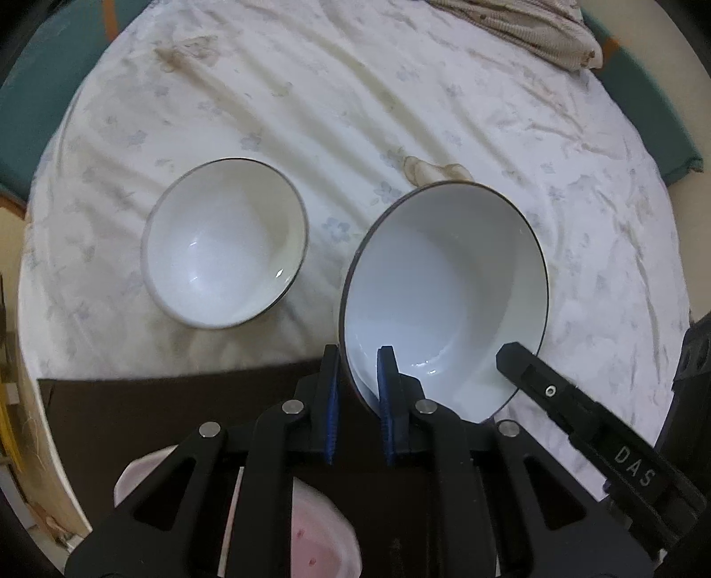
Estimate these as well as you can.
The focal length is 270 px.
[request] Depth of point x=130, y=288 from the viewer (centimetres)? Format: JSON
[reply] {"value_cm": 17.2}
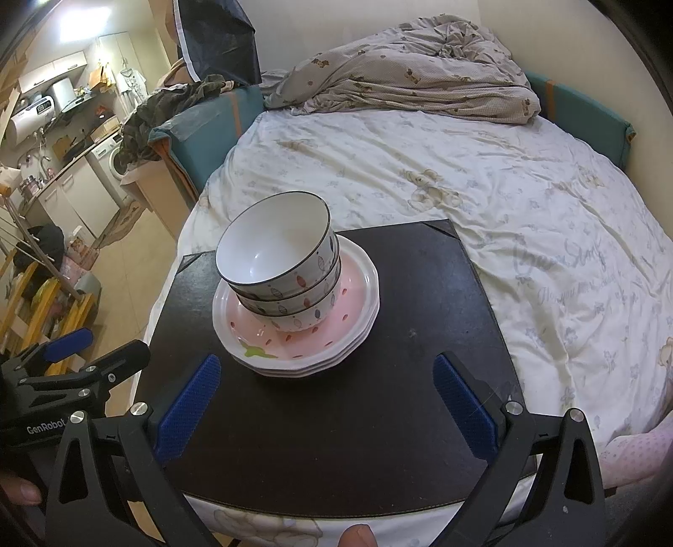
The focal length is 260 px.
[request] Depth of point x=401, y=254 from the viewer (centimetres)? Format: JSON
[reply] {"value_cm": 35.2}
